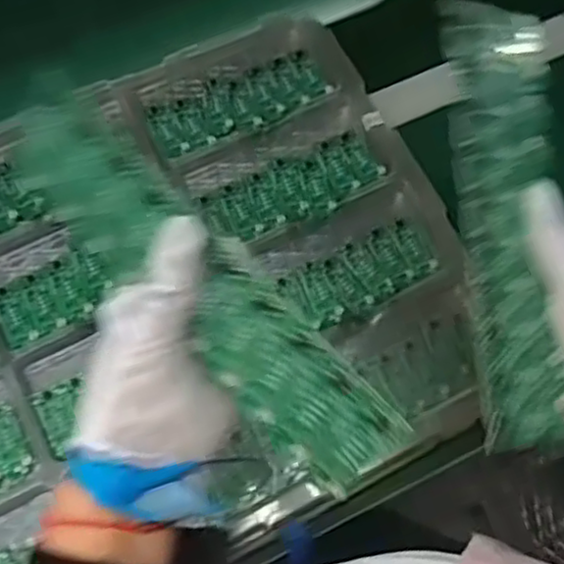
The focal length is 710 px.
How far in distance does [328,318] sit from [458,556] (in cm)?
20.9

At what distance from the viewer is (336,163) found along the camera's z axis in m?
0.619

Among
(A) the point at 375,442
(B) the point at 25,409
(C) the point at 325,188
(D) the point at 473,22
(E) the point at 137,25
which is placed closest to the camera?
(A) the point at 375,442

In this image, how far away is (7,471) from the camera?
0.527 meters

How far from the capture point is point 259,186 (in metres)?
0.613

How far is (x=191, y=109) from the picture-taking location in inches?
25.21

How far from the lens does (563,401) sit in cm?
35.5

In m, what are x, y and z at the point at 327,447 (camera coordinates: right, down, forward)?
(0.020, 0.073, 0.306)

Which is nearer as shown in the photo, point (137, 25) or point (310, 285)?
point (310, 285)

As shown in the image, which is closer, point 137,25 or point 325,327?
point 325,327

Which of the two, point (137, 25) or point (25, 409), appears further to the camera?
point (137, 25)

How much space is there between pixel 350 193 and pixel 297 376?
32.4cm

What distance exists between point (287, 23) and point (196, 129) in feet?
0.459

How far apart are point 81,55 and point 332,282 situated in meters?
0.531

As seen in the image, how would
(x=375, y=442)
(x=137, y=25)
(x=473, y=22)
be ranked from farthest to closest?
(x=137, y=25) > (x=473, y=22) > (x=375, y=442)

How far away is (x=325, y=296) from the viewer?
0.575 metres

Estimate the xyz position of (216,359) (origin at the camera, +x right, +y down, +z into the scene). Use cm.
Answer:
(-3.0, 3.6, 32.7)

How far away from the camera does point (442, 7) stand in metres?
0.367

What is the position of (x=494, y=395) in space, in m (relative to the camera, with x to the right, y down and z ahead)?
(0.104, 0.055, 0.337)

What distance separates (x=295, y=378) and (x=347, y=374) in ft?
0.084

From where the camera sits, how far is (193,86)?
0.654m

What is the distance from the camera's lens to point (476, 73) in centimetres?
36.5
